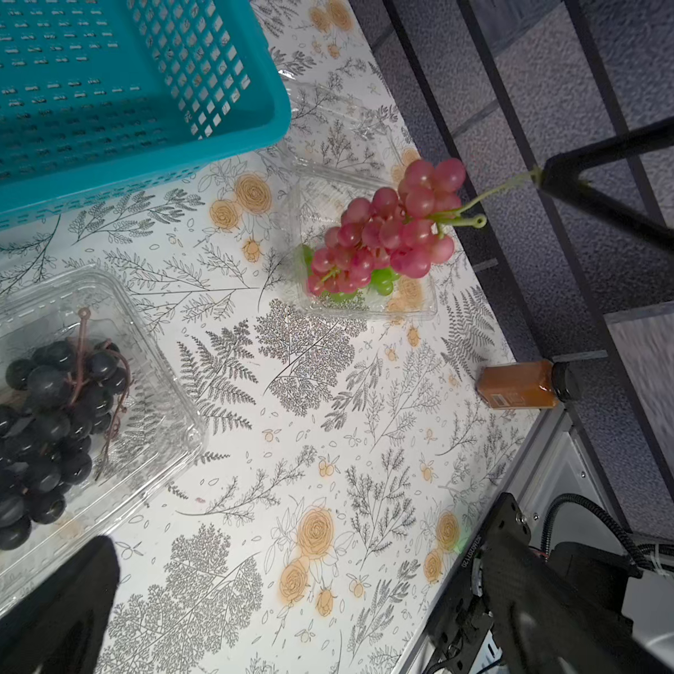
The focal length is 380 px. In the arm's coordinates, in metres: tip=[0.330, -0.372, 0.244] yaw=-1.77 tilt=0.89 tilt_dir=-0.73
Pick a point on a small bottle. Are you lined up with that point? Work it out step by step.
Small bottle: at (520, 385)
Going straight down, the gripper lands at: (136, 483)
Gap right in the picture ~ 0.412 m
Gap up in the picture ~ 0.089 m
Picture right, in the arm's axes = (cos(yaw), sin(yaw)) = (cos(-1.77), sin(-1.77)) = (-0.198, -0.980)
Picture up, in the arm's axes = (-sin(yaw), cos(yaw)) = (0.980, -0.198)
Move = gap right * picture right + gap up * picture up = 0.412 * (-0.198, -0.980) + 0.089 * (0.980, -0.198) = (0.006, -0.421) m
New position = tip + move = (0.330, -0.372) + (0.006, -0.421) = (0.336, -0.793) m
Length of the move = sqrt(0.006**2 + (-0.421)**2) = 0.421 m
Lined up (within 0.02 m)? 0.421 >= 0.02, so no
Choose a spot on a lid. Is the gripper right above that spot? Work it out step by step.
Lid: at (565, 382)
Going straight down, the gripper lands at: (136, 483)
Gap right in the picture ~ 0.419 m
Gap up in the picture ~ 0.087 m
Picture right, in the arm's axes = (cos(yaw), sin(yaw)) = (cos(-1.77), sin(-1.77)) = (-0.198, -0.980)
Picture up, in the arm's axes = (-sin(yaw), cos(yaw)) = (0.980, -0.198)
Move = gap right * picture right + gap up * picture up = 0.419 * (-0.198, -0.980) + 0.087 * (0.980, -0.198) = (0.002, -0.428) m
New position = tip + move = (0.330, -0.372) + (0.002, -0.428) = (0.332, -0.800) m
Length of the move = sqrt(0.002**2 + (-0.428)**2) = 0.428 m
Lined up (within 0.02 m)? 0.428 >= 0.02, so no
